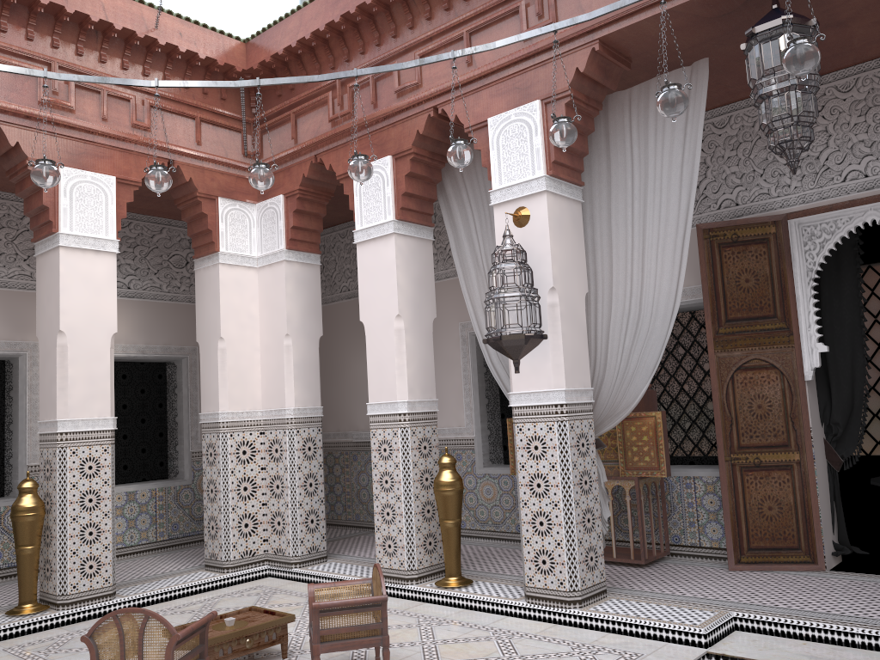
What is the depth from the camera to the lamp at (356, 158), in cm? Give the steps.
Edges: (356, 76), (348, 176)
Physical span across the line of sight ~ 30.9 cm
Apparent span = sqrt((356 - 348)**2 + (176 - 76)**2) = 100 px
Focal length ~ 760 px
Depth = focal length * physical span / apparent span = 760 * 30.9 / 100 = 234.8 cm
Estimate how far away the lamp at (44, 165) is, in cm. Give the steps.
Edges: (42, 84), (60, 179)
Physical span across the line of sight ~ 28.4 cm
Apparent span = sqrt((60 - 42)**2 + (179 - 84)**2) = 97 px
Depth = focal length * physical span / apparent span = 760 * 28.4 / 97 = 222.5 cm
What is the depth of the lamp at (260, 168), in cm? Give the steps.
Edges: (259, 77), (251, 185)
Physical span across the line of sight ~ 33.5 cm
Apparent span = sqrt((259 - 251)**2 + (185 - 77)**2) = 108 px
Depth = focal length * physical span / apparent span = 760 * 33.5 / 108 = 235.7 cm
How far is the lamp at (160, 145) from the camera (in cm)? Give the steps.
Edges: (157, 85), (146, 186)
Physical span across the line of sight ~ 31.4 cm
Apparent span = sqrt((157 - 146)**2 + (186 - 85)**2) = 102 px
Depth = focal length * physical span / apparent span = 760 * 31.4 / 102 = 234.0 cm
